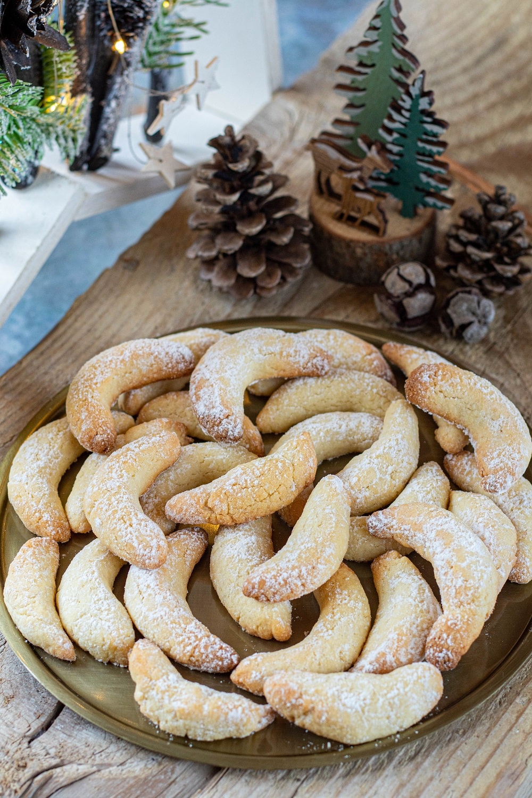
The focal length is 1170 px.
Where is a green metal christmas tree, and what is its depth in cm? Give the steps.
Location: (415, 151)
Edges: (415, 214), (418, 75)
Apparent size = √((418 - 415)² + (214 - 75)²) = 139 px
Actual size ≈ 7.7 cm
Depth = focal length · actual size / apparent size = 1170 · 7.7 / 139 = 64.8 cm
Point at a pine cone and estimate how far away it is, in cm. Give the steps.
Location: (246, 221)
Edges: (225, 129), (263, 294)
Apparent size = √((263 - 225)² + (294 - 129)²) = 169 px
Actual size ≈ 9.5 cm
Depth = focal length · actual size / apparent size = 1170 · 9.5 / 169 = 65.8 cm
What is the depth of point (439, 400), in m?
0.55
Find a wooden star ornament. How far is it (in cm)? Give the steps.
Location: (204, 81)
Edges: (198, 109), (215, 56)
Apparent size = √((215 - 198)² + (109 - 56)²) = 56 px
Actual size ≈ 3.2 cm
Depth = focal length · actual size / apparent size = 1170 · 3.2 / 56 = 66.9 cm
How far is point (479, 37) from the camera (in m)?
0.77
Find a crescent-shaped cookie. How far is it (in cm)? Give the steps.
Location: (356, 700)
Edges: (270, 704), (441, 696)
Apparent size = √((441 - 270)² + (704 - 696)²) = 171 px
Actual size ≈ 6.8 cm
Depth = focal length · actual size / apparent size = 1170 · 6.8 / 171 = 46.5 cm
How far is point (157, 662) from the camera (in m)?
0.48
